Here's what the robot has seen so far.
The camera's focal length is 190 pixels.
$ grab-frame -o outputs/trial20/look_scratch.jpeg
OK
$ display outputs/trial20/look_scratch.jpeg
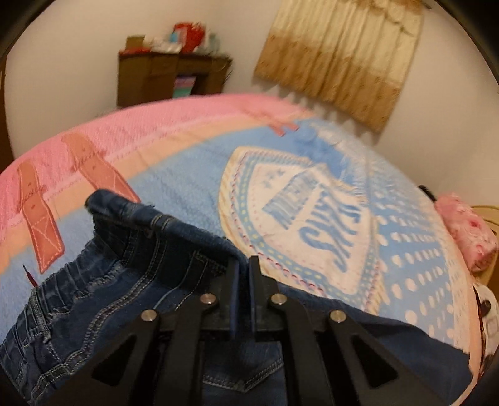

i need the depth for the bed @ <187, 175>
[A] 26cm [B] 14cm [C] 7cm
[A] 26cm

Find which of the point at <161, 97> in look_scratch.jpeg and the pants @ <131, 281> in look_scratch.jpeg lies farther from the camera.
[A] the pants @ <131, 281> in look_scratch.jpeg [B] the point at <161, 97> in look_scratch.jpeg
[B] the point at <161, 97> in look_scratch.jpeg

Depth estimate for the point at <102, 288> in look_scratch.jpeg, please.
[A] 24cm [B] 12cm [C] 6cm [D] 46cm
[B] 12cm

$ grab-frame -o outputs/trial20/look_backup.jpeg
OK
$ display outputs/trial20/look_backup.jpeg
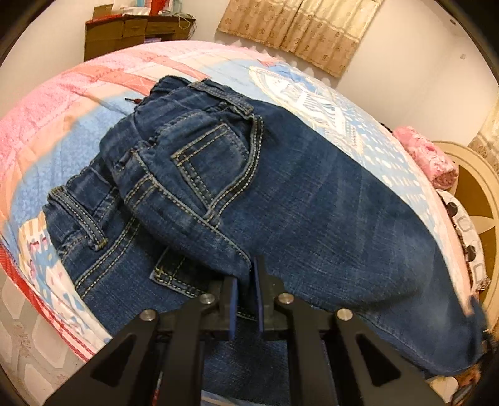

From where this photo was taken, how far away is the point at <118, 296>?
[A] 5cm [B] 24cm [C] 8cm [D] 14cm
[C] 8cm

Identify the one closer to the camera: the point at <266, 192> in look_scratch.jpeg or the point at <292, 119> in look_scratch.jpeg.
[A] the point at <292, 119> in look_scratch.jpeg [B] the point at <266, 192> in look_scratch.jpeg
[B] the point at <266, 192> in look_scratch.jpeg

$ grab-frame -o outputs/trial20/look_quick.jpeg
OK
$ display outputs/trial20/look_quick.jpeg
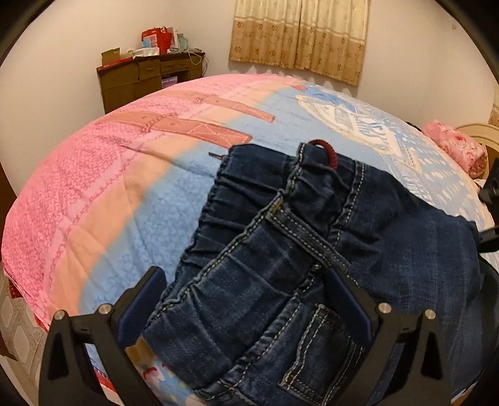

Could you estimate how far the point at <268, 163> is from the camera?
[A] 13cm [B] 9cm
[A] 13cm

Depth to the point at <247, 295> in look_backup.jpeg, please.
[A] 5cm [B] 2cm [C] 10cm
[C] 10cm

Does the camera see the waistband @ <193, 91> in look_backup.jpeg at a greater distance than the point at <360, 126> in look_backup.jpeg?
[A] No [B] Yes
[A] No

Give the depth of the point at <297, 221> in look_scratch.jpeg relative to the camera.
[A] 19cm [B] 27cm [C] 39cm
[B] 27cm

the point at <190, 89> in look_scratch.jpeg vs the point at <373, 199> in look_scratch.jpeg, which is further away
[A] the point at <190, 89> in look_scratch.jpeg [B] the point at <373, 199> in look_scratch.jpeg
[A] the point at <190, 89> in look_scratch.jpeg

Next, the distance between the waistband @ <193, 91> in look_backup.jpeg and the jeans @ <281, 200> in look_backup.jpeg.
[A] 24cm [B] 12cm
[B] 12cm

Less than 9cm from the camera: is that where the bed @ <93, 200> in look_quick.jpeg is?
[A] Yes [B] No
[B] No

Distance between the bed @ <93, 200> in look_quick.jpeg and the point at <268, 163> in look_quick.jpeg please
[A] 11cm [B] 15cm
[B] 15cm

